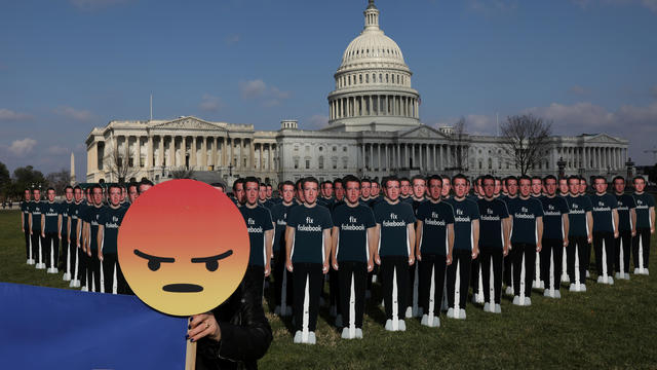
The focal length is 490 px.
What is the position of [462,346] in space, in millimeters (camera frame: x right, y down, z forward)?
(2231, 2692, 8219)

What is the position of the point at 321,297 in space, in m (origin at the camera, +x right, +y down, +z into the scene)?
(-0.17, 2.86, 12.55)

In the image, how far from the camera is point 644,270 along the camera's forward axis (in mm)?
14789

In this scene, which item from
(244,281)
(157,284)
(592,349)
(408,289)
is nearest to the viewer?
(157,284)

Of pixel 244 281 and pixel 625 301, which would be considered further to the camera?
pixel 625 301

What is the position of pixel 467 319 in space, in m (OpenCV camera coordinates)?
(2.82, 2.72, 10.02)

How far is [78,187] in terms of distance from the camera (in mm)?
14164

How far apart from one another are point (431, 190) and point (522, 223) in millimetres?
3021

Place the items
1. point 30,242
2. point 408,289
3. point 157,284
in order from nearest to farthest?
point 157,284
point 408,289
point 30,242

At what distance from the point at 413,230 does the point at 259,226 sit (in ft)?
9.25

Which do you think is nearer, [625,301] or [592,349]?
[592,349]

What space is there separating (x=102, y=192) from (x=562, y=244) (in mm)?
10772

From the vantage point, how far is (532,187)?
12133 millimetres

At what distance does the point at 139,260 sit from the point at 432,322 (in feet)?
27.4

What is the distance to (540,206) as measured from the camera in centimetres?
1123

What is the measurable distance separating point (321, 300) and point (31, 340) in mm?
9895

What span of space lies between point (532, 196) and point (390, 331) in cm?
544

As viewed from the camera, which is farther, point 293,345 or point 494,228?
point 494,228

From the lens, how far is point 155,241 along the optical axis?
1.91m

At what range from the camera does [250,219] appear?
28.2 feet

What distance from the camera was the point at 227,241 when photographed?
6.44 ft

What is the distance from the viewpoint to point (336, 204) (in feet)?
38.2

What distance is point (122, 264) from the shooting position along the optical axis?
1894mm
